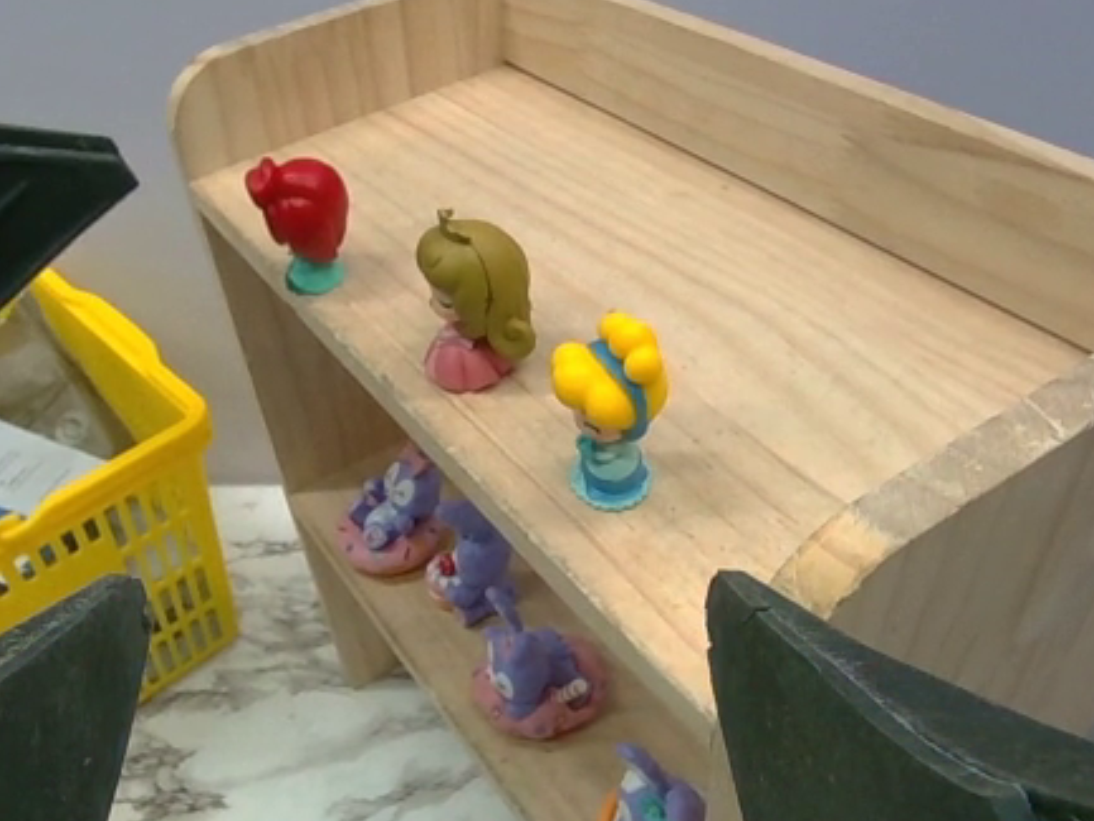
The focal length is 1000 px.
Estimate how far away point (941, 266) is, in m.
0.345
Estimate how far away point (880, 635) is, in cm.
21.8
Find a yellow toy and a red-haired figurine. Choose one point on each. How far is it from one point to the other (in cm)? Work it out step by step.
Yellow toy: at (610, 377), depth ≈ 26.2 cm
Red-haired figurine: at (299, 195), depth ≈ 36.2 cm
Difference in the image plane ≈ 12.4 cm
Depth difference = 36.2 - 26.2 = 10.0 cm
Straight-line distance = sqrt(difference in the image plane^2 + depth difference^2) = sqrt(12.4^2 + 10.0^2) = 15.9 cm
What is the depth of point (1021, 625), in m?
0.269
